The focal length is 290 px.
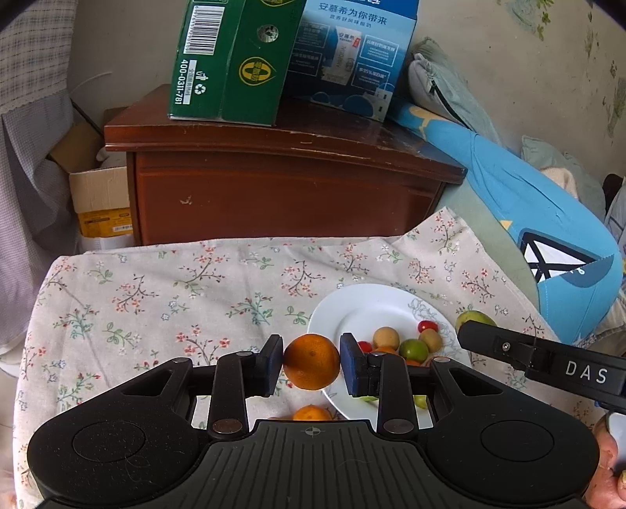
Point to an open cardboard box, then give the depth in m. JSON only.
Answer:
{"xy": [100, 196], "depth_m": 0.373}

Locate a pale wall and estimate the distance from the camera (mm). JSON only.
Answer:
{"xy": [509, 78], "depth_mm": 683}

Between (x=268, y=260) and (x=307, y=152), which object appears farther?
(x=268, y=260)

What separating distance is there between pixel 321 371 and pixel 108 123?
0.310m

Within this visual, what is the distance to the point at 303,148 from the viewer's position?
30.6cm

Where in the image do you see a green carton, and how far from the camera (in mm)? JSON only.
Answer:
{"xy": [231, 63], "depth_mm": 221}

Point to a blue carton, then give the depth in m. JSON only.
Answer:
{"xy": [352, 59], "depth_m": 0.439}

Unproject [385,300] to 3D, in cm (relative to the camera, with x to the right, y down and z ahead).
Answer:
(9.2, 3.9, 36.5)

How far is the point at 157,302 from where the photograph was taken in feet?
0.943

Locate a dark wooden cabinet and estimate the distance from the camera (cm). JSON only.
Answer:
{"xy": [282, 188], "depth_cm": 35.0}

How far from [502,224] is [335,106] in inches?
14.71

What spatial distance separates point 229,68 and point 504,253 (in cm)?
40.8

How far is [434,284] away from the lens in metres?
0.431

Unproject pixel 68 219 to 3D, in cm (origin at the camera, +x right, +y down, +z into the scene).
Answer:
(-43.2, -9.0, 37.4)

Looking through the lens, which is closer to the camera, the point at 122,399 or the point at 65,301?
the point at 122,399

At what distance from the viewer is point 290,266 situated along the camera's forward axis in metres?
0.368

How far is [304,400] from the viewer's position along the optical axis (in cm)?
25.1

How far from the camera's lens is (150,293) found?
0.960 feet

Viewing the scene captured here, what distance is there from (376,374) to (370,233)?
1.209 feet

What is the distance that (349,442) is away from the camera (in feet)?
0.181

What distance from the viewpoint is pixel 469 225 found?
0.408m

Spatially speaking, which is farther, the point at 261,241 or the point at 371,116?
the point at 371,116
